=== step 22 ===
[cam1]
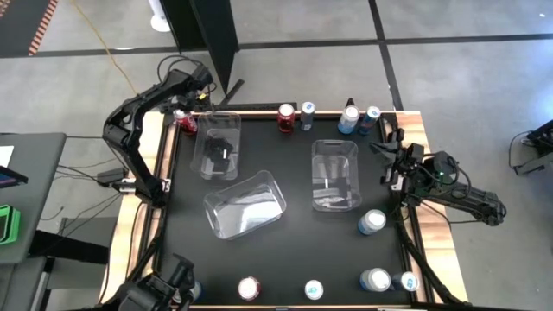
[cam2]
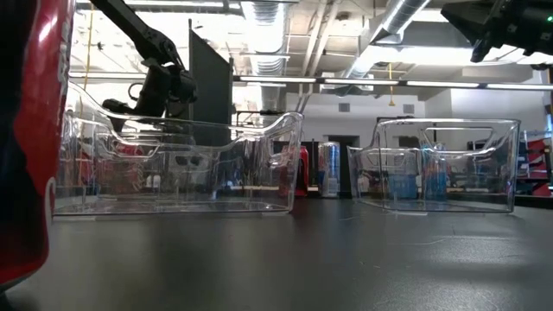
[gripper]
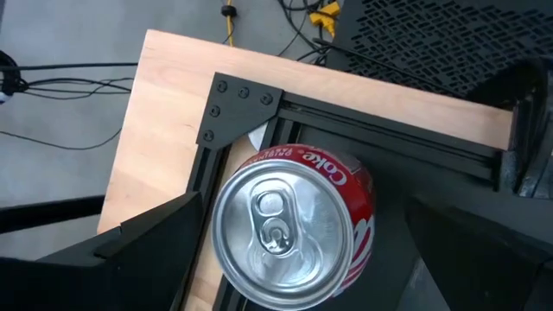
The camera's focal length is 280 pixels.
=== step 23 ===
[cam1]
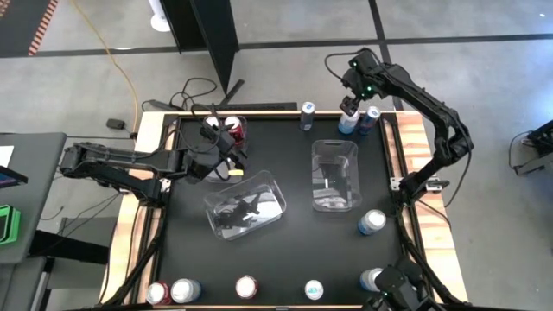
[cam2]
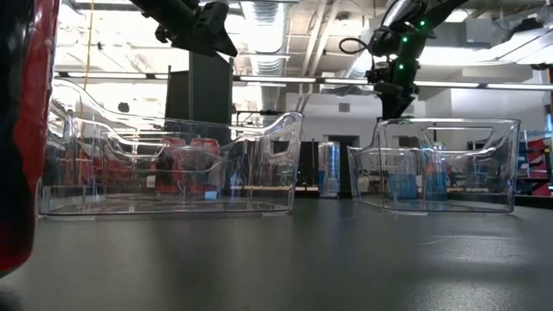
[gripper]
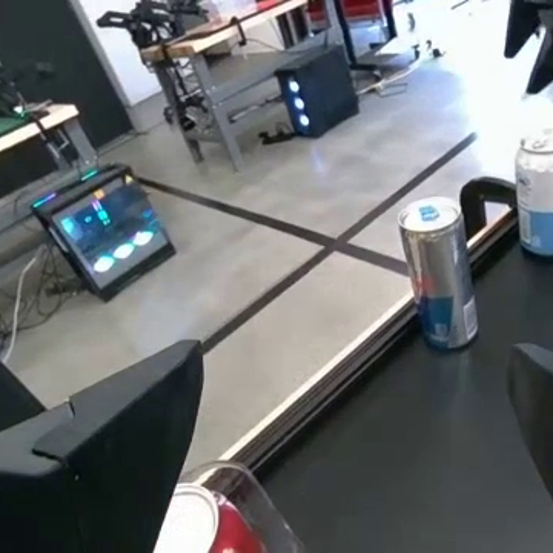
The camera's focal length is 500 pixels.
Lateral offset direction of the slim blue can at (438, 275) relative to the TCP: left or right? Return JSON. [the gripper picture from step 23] {"answer": "right"}
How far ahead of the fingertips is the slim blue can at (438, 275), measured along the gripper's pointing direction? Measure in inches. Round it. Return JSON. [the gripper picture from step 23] {"answer_in": 12}
